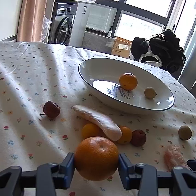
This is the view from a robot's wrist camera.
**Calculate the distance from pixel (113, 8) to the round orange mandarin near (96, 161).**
Roughly 9.7 feet in a straight line.

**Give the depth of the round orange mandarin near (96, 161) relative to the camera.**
Somewhere near 0.4 feet.

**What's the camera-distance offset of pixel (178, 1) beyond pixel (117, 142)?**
About 6.1 feet further away.

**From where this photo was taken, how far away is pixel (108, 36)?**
Its depth is about 9.2 feet.

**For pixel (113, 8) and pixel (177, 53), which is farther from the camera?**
My answer is pixel (113, 8).

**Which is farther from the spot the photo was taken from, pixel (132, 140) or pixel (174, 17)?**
pixel (174, 17)

